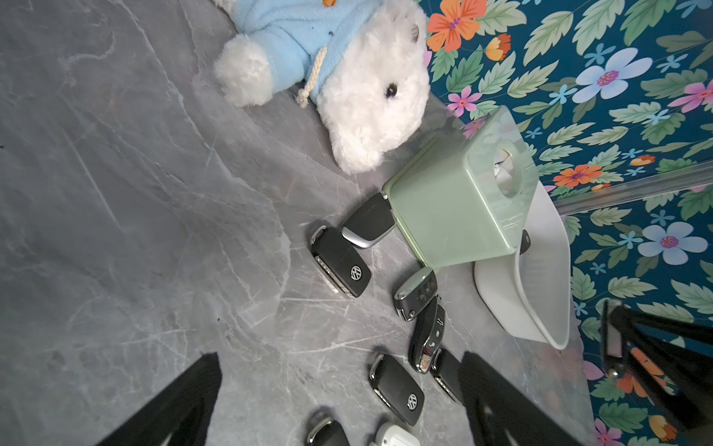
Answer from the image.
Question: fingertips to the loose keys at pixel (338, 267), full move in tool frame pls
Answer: left: 0.5 cm, then down: 4.4 cm, then forward: 12.0 cm

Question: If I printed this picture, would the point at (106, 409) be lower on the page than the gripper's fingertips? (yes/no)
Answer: yes

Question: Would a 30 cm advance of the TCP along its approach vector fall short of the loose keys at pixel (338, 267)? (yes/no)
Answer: no

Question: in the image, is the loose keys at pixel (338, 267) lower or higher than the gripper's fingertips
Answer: higher

